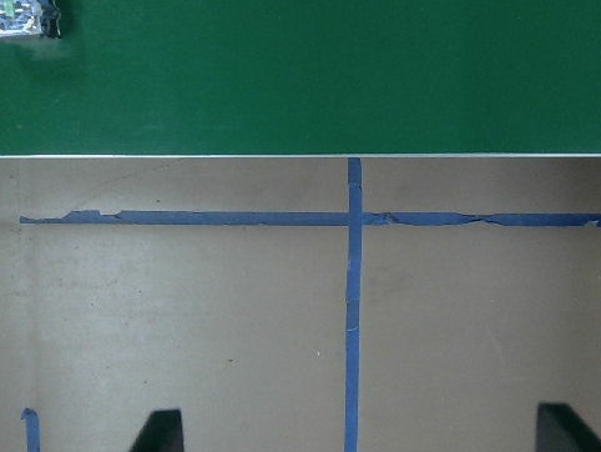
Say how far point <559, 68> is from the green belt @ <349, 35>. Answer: Around 0.130 metres.
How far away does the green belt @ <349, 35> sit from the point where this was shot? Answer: Around 0.349 metres.
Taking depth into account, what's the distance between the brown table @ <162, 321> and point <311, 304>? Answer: Around 0.114 metres.
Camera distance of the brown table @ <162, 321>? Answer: Around 0.446 metres.
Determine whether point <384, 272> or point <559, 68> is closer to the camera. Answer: Point <559, 68>.
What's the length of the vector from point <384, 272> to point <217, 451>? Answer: Around 0.191 metres.
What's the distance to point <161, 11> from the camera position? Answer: Around 0.349 metres.
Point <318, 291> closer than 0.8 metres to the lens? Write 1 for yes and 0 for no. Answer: 1
